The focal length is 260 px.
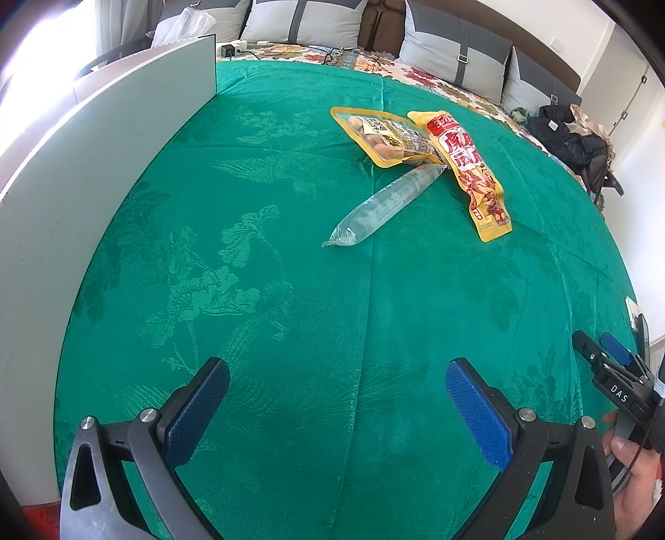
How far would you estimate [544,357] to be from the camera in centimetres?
15.7

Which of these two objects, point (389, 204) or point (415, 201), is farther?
point (415, 201)

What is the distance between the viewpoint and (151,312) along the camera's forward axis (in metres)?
0.125

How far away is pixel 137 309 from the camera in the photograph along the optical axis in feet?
0.405

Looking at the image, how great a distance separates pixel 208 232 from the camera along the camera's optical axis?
6.17 inches

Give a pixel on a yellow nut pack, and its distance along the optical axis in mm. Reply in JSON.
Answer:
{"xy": [382, 135], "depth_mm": 193}

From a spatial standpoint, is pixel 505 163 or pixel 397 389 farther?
pixel 505 163

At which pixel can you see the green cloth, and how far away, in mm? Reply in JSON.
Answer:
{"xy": [291, 291], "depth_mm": 148}

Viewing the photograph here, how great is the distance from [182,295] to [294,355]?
0.077m

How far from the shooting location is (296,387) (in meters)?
0.124

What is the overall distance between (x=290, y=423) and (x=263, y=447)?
1.9 cm

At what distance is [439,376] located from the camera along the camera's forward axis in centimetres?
13.8

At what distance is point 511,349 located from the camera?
0.509 ft

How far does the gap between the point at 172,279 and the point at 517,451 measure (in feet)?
0.604

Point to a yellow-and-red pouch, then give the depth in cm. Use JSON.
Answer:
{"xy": [470, 170], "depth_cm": 20.7}

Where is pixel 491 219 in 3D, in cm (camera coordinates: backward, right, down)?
(-20.8, 15.1, -6.3)

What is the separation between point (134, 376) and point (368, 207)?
18.1cm

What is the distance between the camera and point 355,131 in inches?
7.69

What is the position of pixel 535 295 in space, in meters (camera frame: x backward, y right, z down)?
(-0.186, 0.188, 0.009)

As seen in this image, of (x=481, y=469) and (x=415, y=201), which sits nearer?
(x=481, y=469)

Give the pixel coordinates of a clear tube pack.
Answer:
(382, 206)

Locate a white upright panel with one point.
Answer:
(83, 200)
